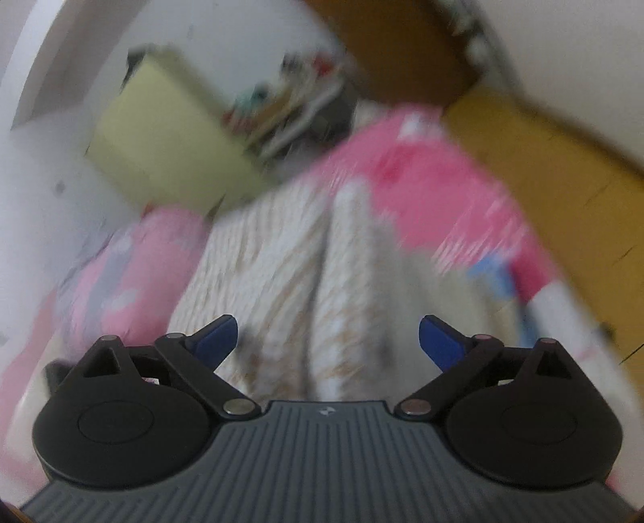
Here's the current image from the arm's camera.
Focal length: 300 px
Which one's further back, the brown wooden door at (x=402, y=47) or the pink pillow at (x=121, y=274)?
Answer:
brown wooden door
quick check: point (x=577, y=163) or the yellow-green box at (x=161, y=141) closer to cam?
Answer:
point (x=577, y=163)
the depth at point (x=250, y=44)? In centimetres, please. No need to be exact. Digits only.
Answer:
174
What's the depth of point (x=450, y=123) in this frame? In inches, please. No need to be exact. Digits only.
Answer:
69
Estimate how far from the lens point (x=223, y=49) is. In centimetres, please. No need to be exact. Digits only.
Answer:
175
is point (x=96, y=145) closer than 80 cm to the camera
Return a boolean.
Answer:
false
